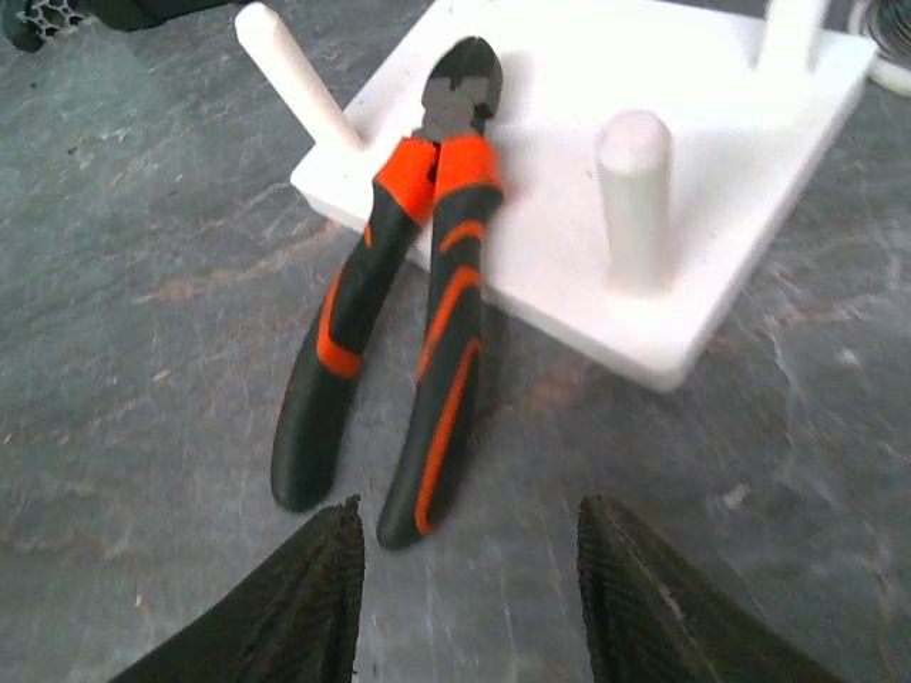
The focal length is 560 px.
From the fingertips, the distance to the solder spool at x=890, y=63 comes to 18.8 centimeters.
Laterally, the pliers at x=437, y=174 lie away from the gripper tips by 0.7 centimeters to the left.
The fingertips would come level with the pliers at x=437, y=174 after a forward move of 9.9 centimeters.
